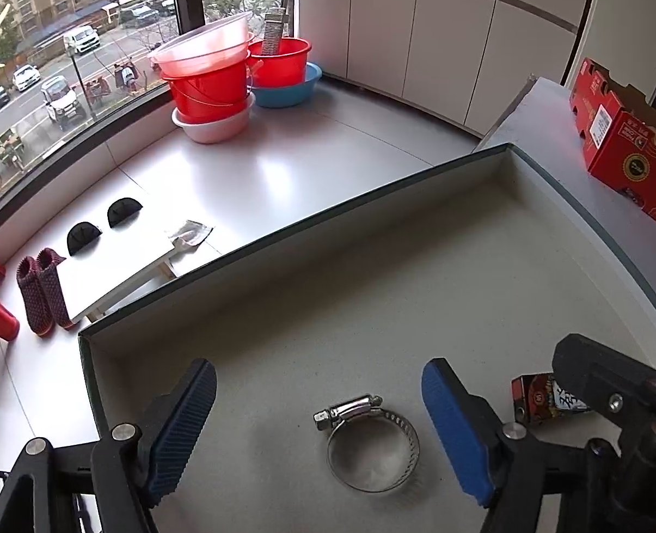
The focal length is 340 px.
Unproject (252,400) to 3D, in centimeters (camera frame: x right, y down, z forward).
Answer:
(-3.2, 5.8, 13.4)

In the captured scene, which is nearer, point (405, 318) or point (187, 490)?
point (187, 490)

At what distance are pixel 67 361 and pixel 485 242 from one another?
92.8 centimetres

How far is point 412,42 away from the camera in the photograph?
103.9cm

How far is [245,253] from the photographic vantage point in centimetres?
14.0

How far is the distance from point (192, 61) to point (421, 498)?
3.779ft

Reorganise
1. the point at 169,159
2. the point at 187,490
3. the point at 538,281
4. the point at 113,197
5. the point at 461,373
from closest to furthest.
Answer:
the point at 187,490, the point at 461,373, the point at 538,281, the point at 113,197, the point at 169,159

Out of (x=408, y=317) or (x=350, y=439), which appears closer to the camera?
(x=350, y=439)

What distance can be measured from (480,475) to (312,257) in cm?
12.6

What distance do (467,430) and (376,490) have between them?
6.6 cm

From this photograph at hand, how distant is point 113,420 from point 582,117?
544 millimetres

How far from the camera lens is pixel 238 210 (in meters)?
0.955

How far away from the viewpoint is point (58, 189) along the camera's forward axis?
91.9 cm

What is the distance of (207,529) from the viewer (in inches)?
3.91

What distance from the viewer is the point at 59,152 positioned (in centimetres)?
88.7

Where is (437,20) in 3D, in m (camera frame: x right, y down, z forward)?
(0.395, -0.877, 0.910)

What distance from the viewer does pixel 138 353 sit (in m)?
0.136

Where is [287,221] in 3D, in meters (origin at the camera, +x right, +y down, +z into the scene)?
(-0.113, -0.128, 0.933)

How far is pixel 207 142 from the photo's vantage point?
115.4cm

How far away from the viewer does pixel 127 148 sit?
3.607ft

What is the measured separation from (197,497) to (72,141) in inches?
53.15

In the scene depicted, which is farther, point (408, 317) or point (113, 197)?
point (113, 197)

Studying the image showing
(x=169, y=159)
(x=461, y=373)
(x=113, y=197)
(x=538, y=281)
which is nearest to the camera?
(x=461, y=373)
